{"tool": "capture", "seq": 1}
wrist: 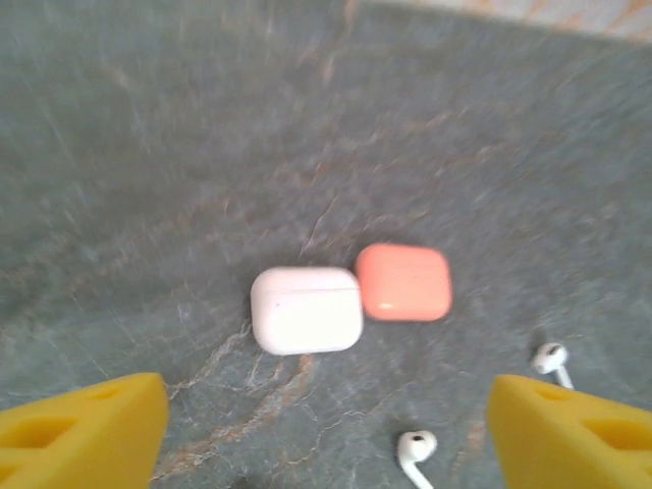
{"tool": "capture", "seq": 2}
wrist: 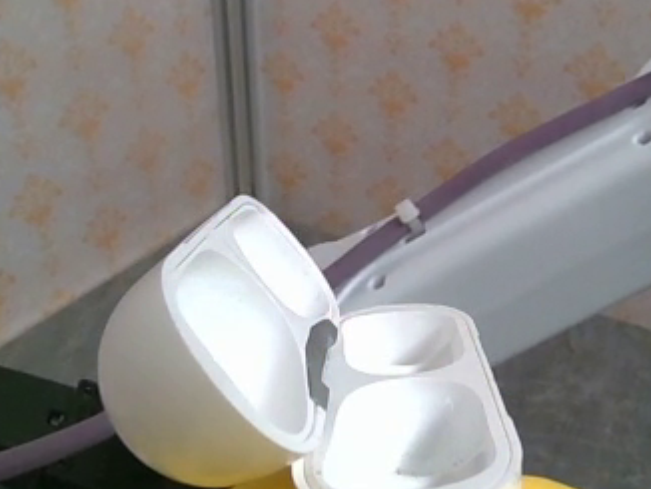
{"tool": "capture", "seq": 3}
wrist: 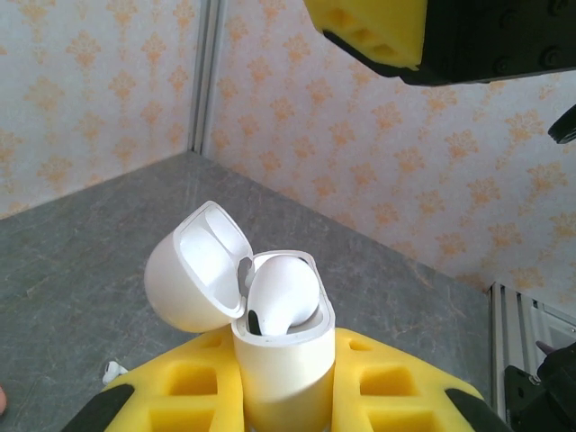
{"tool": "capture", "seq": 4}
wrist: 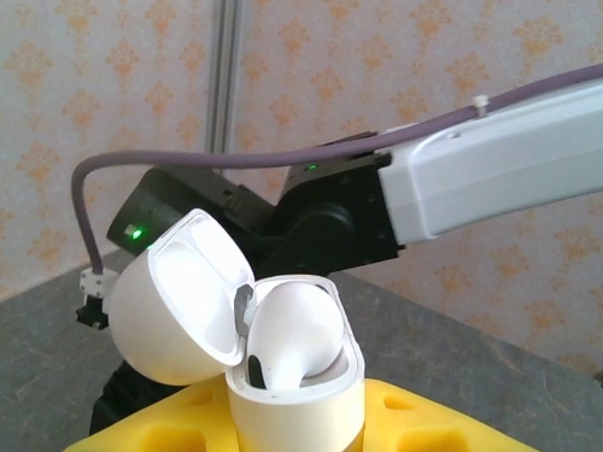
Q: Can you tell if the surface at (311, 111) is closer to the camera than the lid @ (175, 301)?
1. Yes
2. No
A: 2
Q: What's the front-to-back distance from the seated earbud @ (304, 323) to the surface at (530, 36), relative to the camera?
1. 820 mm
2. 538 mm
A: 2
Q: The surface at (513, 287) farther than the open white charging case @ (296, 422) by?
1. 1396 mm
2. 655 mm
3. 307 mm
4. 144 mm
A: 2
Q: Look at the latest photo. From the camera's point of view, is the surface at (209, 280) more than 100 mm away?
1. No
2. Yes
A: 1
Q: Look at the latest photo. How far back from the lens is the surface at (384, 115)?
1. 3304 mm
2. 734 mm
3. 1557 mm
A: 2
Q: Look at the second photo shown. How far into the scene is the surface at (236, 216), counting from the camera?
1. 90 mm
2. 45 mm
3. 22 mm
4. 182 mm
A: 1
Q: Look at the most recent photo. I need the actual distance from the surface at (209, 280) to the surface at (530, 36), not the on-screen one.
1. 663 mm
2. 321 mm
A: 1
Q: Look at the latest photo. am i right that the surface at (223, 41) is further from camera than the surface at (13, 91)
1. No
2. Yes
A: 2
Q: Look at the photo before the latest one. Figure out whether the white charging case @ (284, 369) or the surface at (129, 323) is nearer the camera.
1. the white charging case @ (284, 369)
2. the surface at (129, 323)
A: 1
